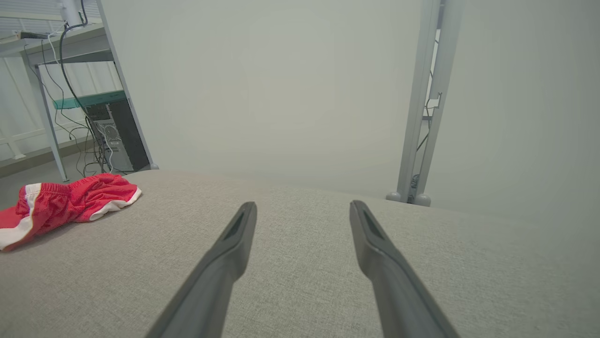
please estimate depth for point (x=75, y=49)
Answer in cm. 89.7 cm.
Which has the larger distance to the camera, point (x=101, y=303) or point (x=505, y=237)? Point (x=505, y=237) is more distant.
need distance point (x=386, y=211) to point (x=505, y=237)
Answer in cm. Close to 14.0 cm.
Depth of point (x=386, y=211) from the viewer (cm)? 33.6 cm or so.
